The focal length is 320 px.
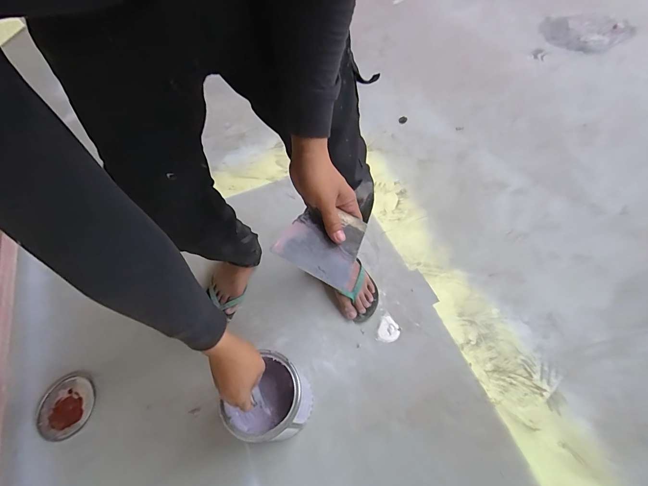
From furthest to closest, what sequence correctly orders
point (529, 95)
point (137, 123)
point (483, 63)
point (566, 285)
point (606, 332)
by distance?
point (483, 63) → point (529, 95) → point (566, 285) → point (606, 332) → point (137, 123)

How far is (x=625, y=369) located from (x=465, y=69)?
1.20 metres

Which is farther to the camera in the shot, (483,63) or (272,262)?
(483,63)

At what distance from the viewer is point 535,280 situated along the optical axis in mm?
847

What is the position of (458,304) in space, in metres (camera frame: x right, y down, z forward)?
(0.352, 0.161, 0.852)

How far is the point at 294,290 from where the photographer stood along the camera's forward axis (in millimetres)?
923

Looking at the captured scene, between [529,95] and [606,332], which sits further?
[529,95]

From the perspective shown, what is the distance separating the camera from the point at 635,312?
76.6 centimetres

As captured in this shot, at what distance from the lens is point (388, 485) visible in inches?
27.73

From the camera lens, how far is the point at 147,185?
1.581ft

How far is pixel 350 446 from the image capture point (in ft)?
2.45

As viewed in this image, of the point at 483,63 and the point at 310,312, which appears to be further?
the point at 483,63

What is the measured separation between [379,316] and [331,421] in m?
0.28

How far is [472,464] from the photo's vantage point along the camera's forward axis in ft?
2.26

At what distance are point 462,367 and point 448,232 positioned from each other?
1.286 feet

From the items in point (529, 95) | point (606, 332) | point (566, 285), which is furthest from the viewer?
point (529, 95)

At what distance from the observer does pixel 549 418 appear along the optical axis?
2.302 feet

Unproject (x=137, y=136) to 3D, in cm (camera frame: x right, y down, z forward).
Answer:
(-26.1, -14.9, 45.4)

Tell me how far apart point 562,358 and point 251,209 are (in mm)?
910

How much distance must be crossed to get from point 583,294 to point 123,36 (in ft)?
3.44

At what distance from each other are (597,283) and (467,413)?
0.48 metres

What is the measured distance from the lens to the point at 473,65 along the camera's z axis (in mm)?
1354

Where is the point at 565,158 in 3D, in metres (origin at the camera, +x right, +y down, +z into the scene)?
(0.790, -0.276, 1.062)
